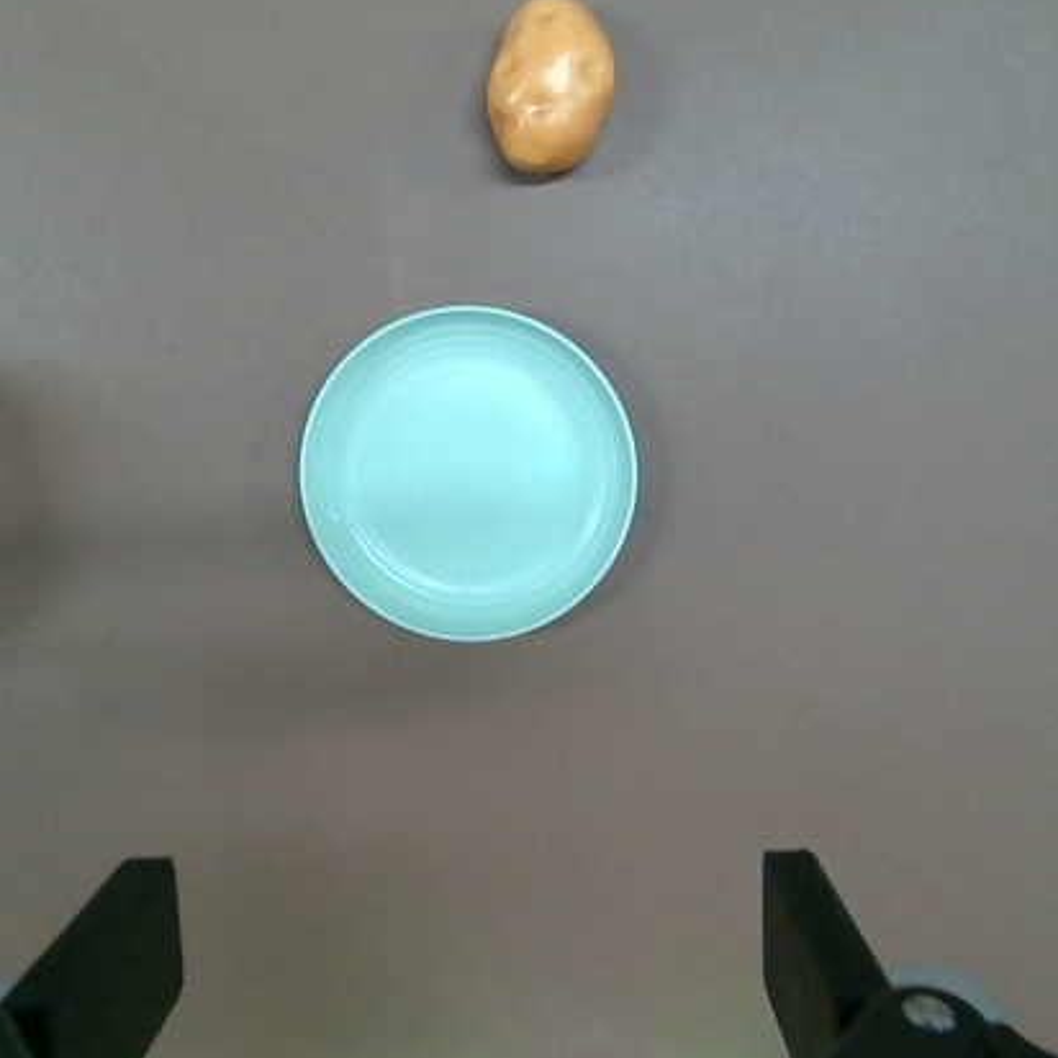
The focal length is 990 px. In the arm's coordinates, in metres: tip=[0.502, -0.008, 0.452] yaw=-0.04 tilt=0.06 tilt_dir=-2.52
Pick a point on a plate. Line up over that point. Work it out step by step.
Plate: at (471, 476)
Where the gripper would land: (567, 471)
Gap right in the picture ≈ -0.058 m
Gap up in the picture ≈ -0.002 m
Picture right, in the arm's axes = (cos(yaw), sin(yaw)) = (cos(-0.04), sin(-0.04)) = (0.999, -0.040)
Picture up, in the arm's axes = (-sin(yaw), cos(yaw)) = (0.040, 0.999)
Move = gap right × picture right + gap up × picture up = -0.058 × (0.999, -0.040) + (-0.002) × (0.040, 0.999) = (-0.058, 0.000) m
New position = tip + move = (0.502, -0.008) + (-0.058, 0.000) = (0.444, -0.008) m
Distance to move = √((-0.058)² + 0.000²) = 0.058 m
Already lined up (within 0.02 m)? 0.058 ≥ 0.02, so no
